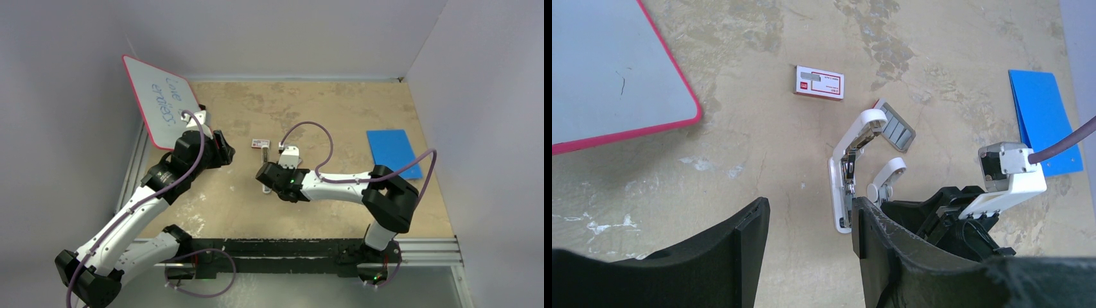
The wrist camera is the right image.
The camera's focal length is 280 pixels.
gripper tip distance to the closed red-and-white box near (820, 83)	25.6 cm
